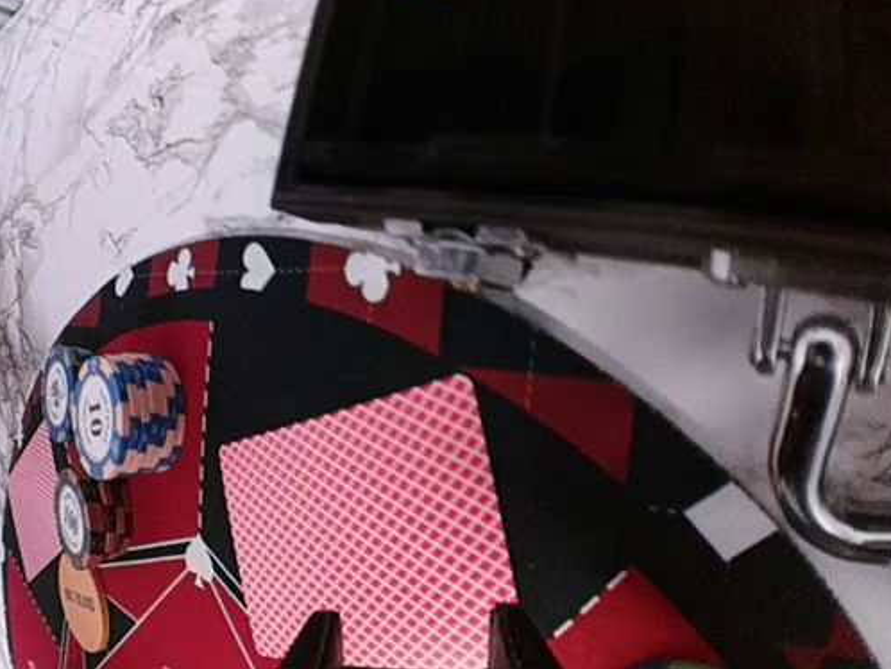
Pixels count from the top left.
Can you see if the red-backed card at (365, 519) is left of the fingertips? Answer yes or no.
yes
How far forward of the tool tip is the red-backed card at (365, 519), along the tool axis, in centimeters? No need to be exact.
4 centimeters
